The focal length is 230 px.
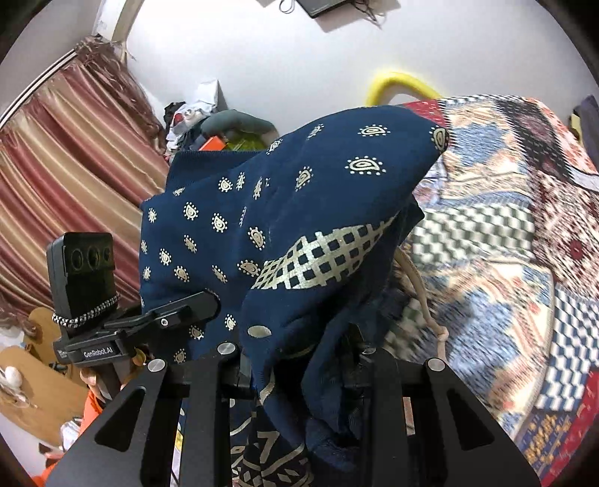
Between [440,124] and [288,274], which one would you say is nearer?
[288,274]

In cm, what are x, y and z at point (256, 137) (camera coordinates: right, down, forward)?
(-25.3, -77.5, 146.6)

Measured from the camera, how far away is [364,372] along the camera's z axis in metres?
0.07

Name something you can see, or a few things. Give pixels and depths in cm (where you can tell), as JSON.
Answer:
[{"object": "yellow tube", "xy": [401, 82], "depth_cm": 80.8}, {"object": "bed cover", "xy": [505, 244]}, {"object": "pale cord", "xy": [423, 296]}, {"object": "striped curtain", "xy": [64, 169]}]

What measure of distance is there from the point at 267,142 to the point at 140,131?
3.479ft

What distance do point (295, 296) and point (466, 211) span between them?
0.30 m

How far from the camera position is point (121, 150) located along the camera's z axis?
4.083 feet

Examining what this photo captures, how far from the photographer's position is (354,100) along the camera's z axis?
3.376 feet

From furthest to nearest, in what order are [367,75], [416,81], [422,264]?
[367,75], [416,81], [422,264]

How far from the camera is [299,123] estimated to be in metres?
1.31

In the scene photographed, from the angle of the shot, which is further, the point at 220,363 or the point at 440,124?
the point at 440,124

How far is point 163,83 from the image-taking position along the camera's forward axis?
1.29 metres

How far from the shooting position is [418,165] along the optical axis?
0.07 meters

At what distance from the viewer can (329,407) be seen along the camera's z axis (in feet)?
0.24

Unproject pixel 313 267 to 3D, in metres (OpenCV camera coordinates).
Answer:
(0.007, 0.006, 0.072)

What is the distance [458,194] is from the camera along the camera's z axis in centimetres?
27.3

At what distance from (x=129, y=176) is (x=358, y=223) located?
1812 mm

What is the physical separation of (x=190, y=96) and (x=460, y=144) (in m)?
1.81
